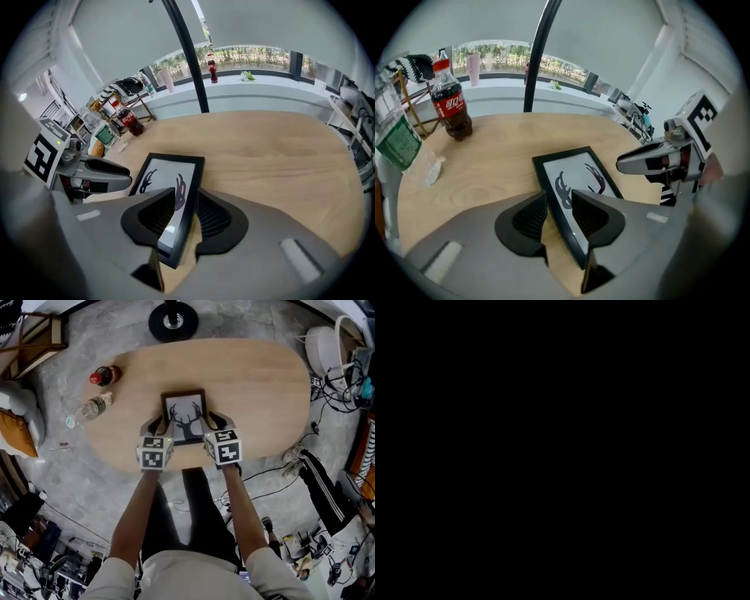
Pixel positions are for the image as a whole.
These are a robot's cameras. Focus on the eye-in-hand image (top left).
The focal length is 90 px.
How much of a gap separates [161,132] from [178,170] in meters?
0.169

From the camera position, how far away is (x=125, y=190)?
0.196 metres

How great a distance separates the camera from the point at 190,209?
12.2cm

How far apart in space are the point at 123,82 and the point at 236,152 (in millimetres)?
1088

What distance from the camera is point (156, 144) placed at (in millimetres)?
264

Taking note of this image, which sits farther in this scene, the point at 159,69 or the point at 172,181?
the point at 159,69

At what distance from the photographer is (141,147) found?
0.283 m

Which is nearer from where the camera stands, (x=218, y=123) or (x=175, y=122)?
(x=218, y=123)

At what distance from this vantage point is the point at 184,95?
75.0 centimetres

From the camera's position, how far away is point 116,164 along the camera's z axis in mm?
165

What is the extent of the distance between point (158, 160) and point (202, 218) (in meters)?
0.157

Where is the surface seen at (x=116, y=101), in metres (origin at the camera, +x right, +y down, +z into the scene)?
(-0.245, -0.156, 0.239)

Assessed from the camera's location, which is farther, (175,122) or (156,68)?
(156,68)

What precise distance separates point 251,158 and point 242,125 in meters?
0.098

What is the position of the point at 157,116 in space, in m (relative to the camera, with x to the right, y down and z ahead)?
(-0.387, -0.398, 1.116)

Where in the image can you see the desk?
(275,155)

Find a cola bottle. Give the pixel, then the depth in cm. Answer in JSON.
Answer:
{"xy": [128, 122], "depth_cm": 28.3}

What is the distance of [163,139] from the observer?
0.266 metres

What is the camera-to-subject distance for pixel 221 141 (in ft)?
0.632
